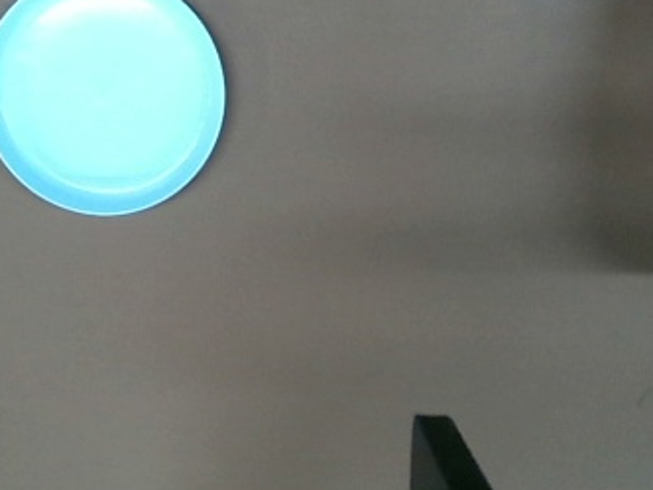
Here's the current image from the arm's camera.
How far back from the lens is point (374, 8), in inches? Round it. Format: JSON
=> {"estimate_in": 23}
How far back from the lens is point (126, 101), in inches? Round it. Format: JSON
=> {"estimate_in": 22}
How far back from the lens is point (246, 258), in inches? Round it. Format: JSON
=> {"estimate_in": 24}
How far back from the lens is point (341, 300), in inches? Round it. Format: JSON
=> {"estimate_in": 25}
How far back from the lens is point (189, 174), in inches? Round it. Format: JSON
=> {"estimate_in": 23}
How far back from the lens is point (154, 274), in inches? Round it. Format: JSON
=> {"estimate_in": 24}
